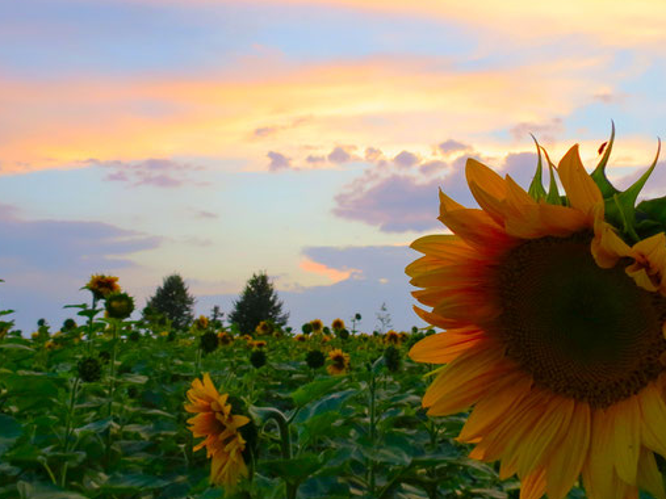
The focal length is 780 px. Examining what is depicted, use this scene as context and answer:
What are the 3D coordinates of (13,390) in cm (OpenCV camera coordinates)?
(-130, 58, 325)

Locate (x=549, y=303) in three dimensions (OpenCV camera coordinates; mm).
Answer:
(387, 97, 1367)

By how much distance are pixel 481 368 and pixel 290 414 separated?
59.6 inches

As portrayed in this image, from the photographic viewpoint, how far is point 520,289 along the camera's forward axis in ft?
4.56

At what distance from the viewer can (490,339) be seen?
142 cm

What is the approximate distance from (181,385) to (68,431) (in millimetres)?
2025

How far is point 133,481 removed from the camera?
342 centimetres

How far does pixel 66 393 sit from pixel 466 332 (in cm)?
388

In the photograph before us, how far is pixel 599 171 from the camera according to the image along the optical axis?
46.8 inches

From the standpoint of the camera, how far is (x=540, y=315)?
4.57ft

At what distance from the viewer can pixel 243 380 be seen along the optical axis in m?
5.53

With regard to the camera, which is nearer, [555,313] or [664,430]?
[664,430]

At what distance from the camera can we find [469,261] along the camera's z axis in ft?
4.51

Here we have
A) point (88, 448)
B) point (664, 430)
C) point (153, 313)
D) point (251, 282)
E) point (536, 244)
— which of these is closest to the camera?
point (664, 430)

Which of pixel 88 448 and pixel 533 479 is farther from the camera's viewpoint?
pixel 88 448

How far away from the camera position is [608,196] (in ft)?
3.86

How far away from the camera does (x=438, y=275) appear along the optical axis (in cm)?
135

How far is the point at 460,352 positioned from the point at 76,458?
271 centimetres

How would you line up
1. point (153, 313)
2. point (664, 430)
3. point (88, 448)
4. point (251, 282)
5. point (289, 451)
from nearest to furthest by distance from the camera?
point (664, 430) < point (289, 451) < point (88, 448) < point (153, 313) < point (251, 282)

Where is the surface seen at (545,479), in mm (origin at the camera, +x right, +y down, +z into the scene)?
(376, 407, 1355)

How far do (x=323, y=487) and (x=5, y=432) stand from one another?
47.9 inches

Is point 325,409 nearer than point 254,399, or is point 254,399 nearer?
point 325,409

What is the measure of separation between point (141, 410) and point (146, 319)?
18.7 feet
